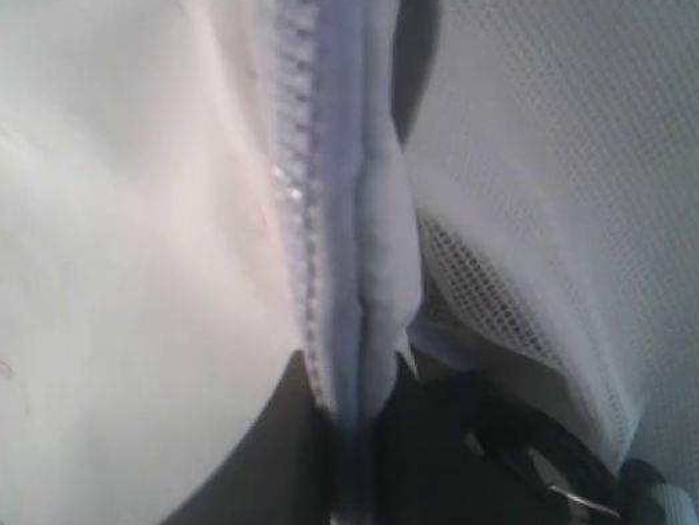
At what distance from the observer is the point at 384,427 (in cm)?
9.1

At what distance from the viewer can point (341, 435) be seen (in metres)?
0.094

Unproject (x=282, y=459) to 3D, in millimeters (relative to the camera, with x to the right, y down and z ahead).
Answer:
(-8, 24, 83)

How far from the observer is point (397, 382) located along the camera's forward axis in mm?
102

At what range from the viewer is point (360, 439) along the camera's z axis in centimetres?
9.3

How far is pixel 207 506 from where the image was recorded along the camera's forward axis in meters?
0.074

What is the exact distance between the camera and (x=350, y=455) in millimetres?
95

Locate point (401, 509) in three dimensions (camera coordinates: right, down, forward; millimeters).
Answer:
(6, 26, 72)

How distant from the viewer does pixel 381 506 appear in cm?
7.2

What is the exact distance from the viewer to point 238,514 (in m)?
0.071

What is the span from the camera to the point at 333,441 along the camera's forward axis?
9.3cm

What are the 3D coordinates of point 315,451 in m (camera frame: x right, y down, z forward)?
(-0.004, 0.025, 0.087)
